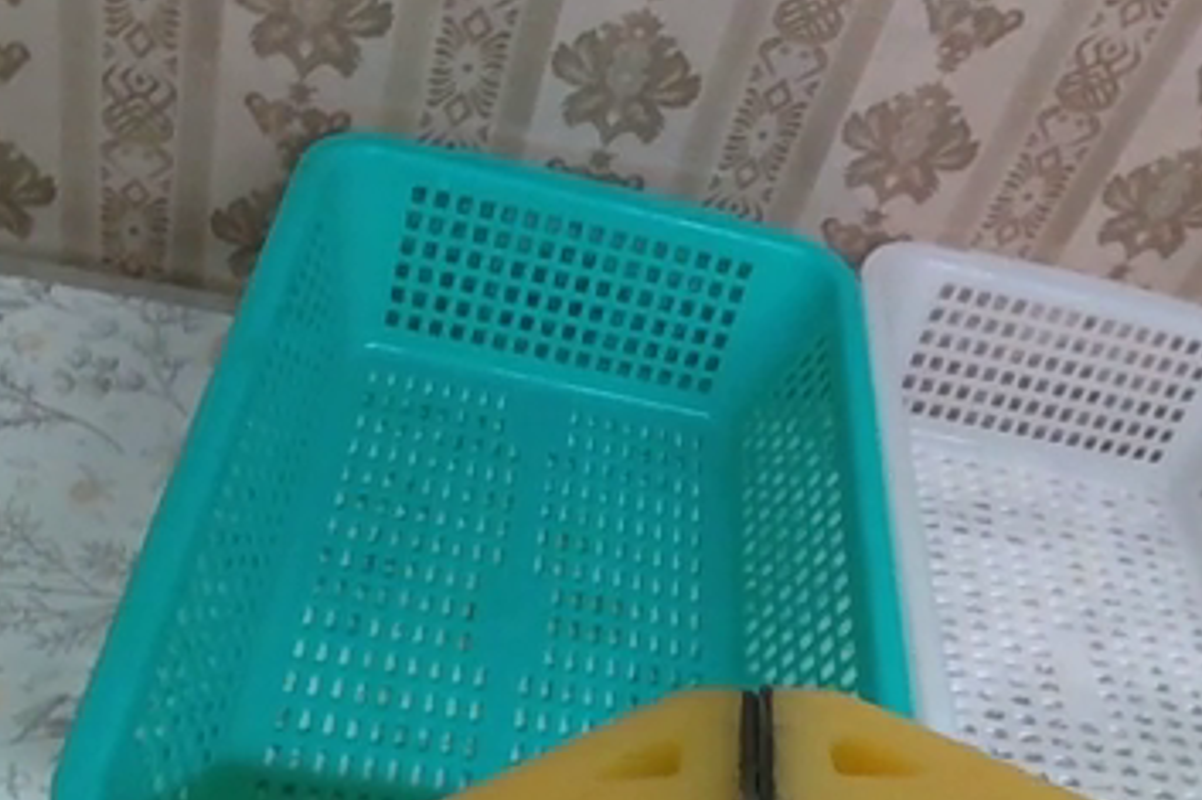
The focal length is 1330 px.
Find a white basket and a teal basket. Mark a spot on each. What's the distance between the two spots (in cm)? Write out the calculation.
White basket: at (1176, 611), depth ≈ 68.3 cm
Teal basket: at (526, 474), depth ≈ 62.1 cm
Difference across the image ≈ 33.5 cm
Depth difference = 68.3 − 62.1 = 6.2 cm
Straight-line distance = √(difference across the image² + depth difference²) = √(33.5² + 6.2²) = 34.1 cm
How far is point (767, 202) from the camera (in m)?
0.66
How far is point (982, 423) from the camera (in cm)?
72.3
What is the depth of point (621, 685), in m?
0.55
